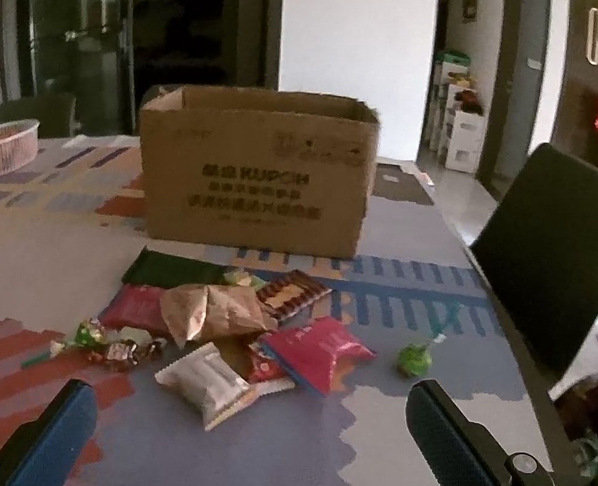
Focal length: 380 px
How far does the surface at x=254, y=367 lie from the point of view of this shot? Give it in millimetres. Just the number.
239
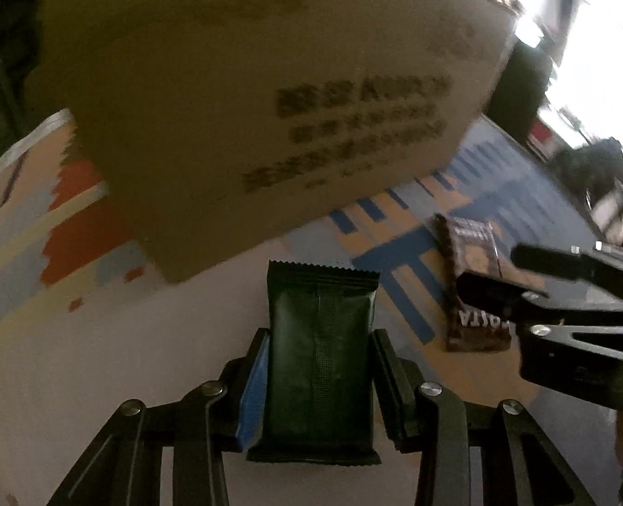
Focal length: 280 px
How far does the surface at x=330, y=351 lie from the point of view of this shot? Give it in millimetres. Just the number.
107
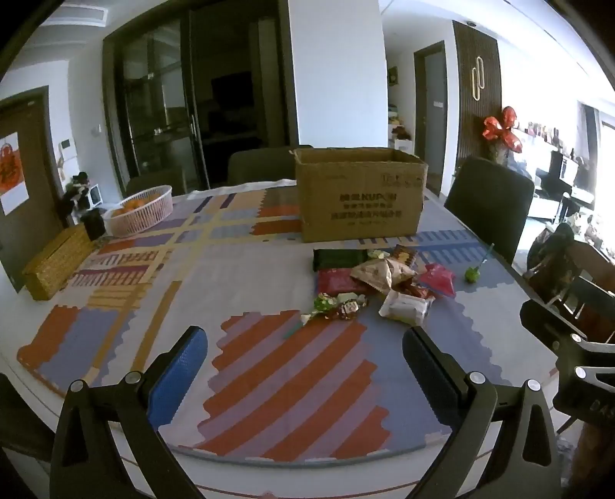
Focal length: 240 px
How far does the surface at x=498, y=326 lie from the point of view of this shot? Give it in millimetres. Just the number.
234
